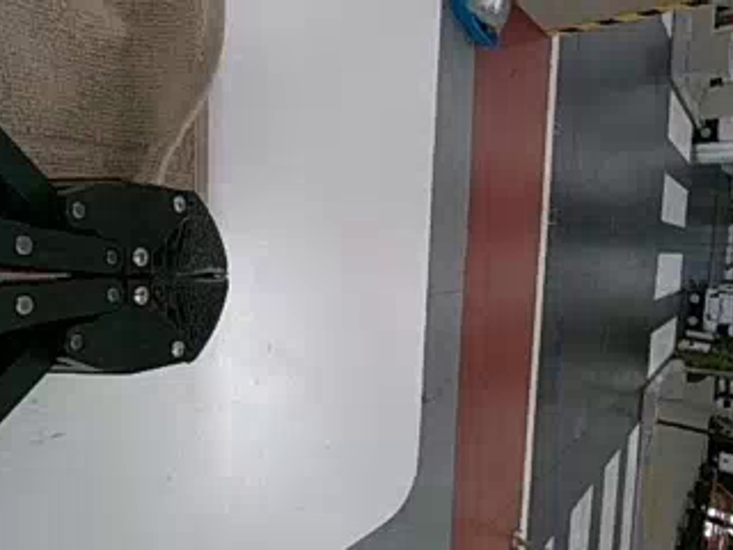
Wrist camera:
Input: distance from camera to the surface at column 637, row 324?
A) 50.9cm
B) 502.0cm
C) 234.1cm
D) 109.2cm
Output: B
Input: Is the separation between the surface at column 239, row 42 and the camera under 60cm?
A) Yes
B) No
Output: A
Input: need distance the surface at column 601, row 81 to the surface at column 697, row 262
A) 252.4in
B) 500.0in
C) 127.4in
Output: A
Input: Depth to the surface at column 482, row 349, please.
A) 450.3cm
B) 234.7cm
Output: B
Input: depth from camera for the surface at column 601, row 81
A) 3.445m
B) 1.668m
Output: A
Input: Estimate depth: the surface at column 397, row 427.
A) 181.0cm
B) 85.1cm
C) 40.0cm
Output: C
